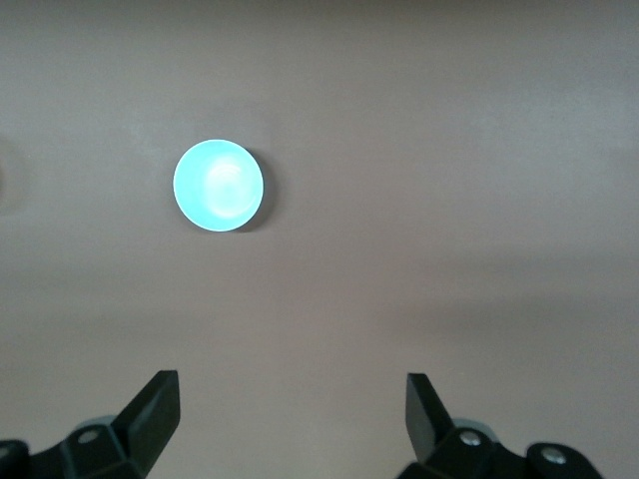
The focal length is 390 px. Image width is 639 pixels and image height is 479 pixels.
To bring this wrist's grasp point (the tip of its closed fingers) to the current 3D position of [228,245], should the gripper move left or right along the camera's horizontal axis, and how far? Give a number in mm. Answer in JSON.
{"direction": "left", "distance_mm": 125}

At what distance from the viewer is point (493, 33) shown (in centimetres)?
50.6

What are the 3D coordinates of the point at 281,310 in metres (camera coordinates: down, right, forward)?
(0.103, -0.060, 0.569)

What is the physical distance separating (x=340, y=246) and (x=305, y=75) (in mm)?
241

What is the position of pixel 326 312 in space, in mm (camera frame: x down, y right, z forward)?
(105, 7, 566)

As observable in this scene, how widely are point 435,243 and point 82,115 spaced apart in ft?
1.747

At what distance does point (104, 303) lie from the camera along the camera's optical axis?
579 mm

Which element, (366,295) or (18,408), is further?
(18,408)

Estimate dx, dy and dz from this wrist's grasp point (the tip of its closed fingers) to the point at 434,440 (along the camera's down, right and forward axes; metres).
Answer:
(-0.001, 0.044, -0.051)

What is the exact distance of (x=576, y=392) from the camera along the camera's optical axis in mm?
567

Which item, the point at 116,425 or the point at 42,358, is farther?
the point at 42,358

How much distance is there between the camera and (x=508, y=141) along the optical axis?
0.524 metres

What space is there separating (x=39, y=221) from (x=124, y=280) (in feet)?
0.498

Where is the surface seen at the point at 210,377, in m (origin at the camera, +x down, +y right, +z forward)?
(0.209, -0.171, 0.588)

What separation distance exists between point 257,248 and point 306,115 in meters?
0.200

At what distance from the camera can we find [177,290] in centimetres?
57.1

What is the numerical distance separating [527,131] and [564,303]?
0.251 meters

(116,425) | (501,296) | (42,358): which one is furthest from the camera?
(42,358)

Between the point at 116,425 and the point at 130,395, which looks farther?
the point at 130,395

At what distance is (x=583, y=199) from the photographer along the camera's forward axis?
20.87 inches

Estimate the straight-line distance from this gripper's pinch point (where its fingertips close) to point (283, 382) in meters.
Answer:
0.450

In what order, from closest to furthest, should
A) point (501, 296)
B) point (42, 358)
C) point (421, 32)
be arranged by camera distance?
point (421, 32) < point (501, 296) < point (42, 358)

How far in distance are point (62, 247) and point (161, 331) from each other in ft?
0.629

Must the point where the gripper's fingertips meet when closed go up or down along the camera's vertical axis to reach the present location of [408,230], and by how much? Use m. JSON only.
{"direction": "up", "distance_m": 0.075}

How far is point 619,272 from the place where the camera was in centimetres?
54.2

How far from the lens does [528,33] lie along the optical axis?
504 millimetres

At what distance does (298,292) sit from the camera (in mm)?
564
